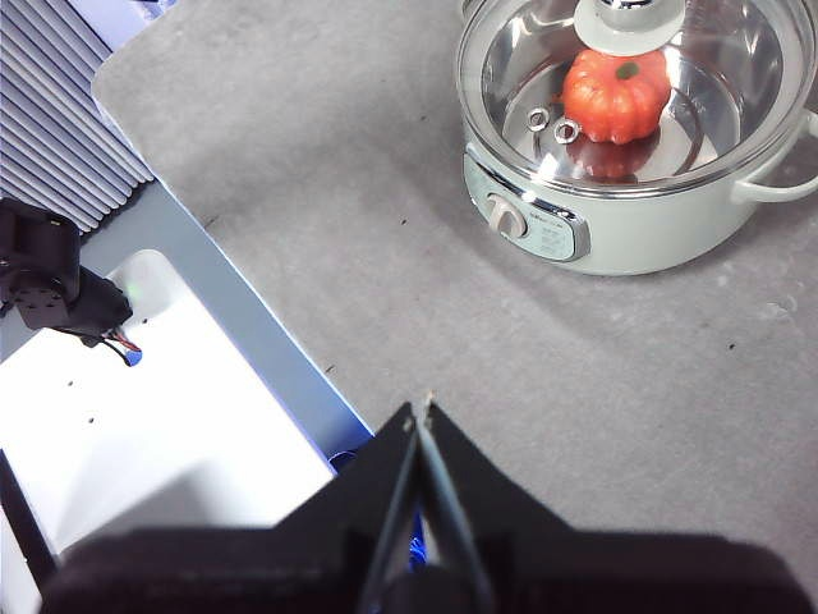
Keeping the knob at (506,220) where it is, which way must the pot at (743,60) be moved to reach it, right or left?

Left

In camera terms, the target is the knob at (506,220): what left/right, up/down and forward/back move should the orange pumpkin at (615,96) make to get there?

3.2 inches left, 3.7 inches down and 0.1 inches back

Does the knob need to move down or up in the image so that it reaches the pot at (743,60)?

Up

